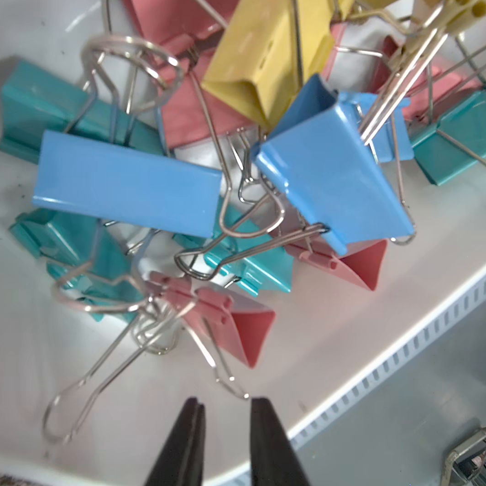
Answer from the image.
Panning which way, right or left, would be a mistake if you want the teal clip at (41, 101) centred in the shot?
right
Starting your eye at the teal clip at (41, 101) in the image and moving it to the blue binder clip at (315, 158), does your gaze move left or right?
right
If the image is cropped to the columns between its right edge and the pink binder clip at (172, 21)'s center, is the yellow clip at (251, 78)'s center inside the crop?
yes
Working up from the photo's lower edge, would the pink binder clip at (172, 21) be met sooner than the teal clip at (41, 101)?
no
